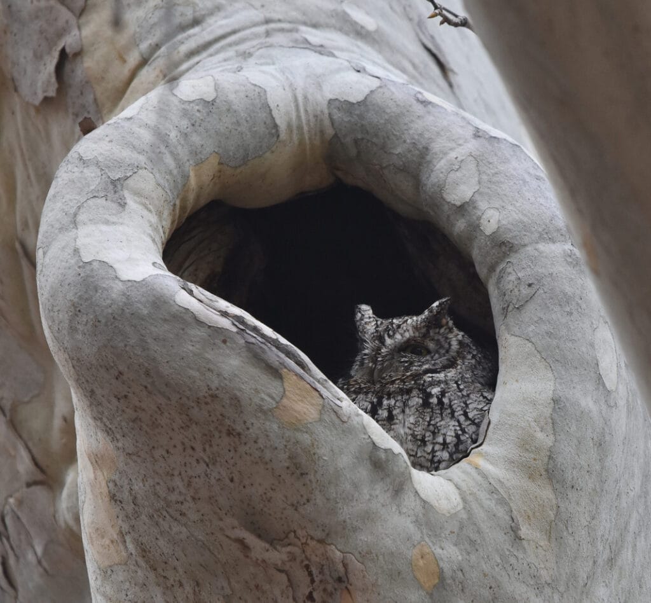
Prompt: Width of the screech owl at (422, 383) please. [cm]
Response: Best guess: 9.0cm.

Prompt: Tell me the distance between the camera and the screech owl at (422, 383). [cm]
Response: 102.0cm, roughly.

